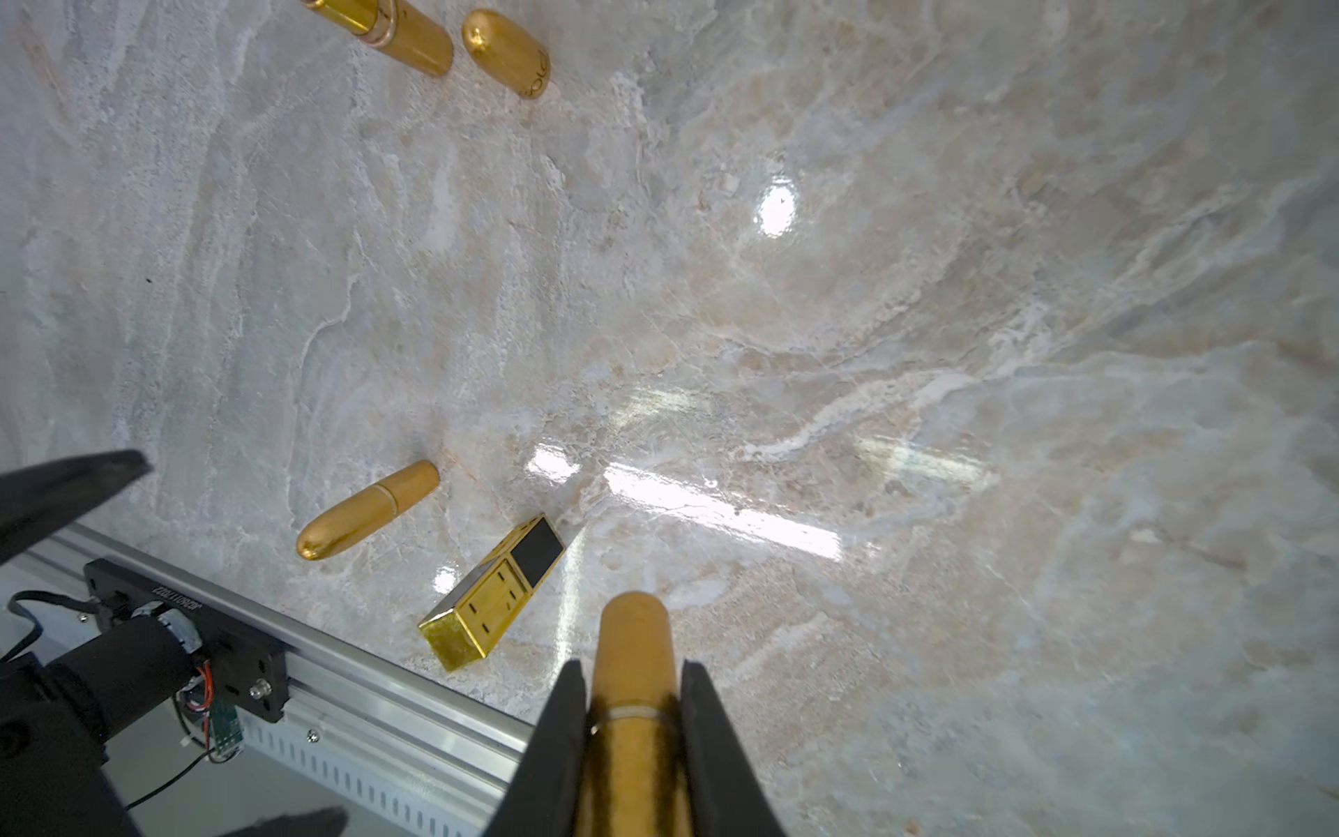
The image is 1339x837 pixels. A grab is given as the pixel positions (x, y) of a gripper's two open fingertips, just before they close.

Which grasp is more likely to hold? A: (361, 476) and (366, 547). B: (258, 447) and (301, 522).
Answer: A

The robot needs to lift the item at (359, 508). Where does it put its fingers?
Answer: [[344, 472], [389, 550]]

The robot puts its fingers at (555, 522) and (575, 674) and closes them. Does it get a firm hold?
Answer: No

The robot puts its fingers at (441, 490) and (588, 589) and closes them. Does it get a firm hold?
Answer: No

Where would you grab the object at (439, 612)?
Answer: [[426, 547], [567, 636]]

